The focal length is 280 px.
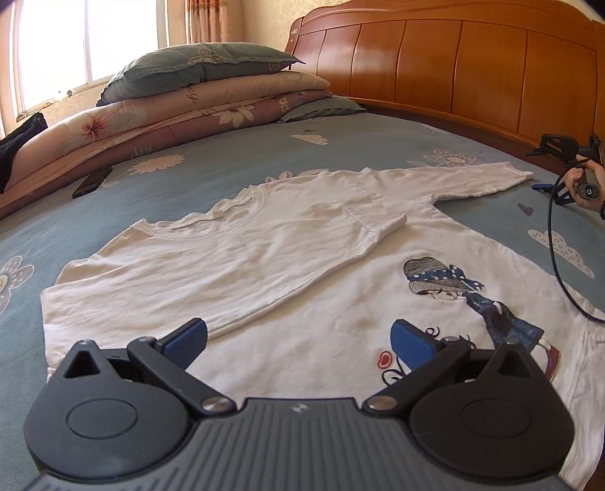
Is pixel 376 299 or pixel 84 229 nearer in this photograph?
pixel 376 299

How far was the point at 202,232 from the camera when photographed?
335 mm

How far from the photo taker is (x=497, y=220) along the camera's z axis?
1.107ft

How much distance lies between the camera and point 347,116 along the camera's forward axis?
1.011 m

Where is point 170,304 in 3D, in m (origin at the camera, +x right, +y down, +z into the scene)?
(-0.115, 0.044, 0.231)

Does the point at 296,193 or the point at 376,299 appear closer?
the point at 376,299

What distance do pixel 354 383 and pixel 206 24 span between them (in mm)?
2561

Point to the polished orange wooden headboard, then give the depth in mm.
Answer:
[454, 64], 710 mm

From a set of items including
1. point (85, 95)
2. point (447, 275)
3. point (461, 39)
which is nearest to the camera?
point (447, 275)

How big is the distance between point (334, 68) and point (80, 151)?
1181 mm

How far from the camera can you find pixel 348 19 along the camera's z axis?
101.8 centimetres

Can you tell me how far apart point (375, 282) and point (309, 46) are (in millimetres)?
1583

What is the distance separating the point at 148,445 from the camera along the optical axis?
0.136ft

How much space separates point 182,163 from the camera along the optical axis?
595mm

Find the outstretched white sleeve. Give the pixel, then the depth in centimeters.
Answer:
(487, 179), 46.1 centimeters

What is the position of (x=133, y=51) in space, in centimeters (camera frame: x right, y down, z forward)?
(-140.1, -171.5, 159.3)

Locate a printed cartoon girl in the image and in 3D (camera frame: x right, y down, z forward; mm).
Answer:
(498,320), at (175, 57, 198)

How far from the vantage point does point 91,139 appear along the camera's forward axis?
1.995ft

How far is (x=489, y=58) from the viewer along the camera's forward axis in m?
0.595

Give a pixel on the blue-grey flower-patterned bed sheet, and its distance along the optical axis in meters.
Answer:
[359,151], 0.594 meters

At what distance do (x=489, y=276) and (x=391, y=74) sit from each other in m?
1.046
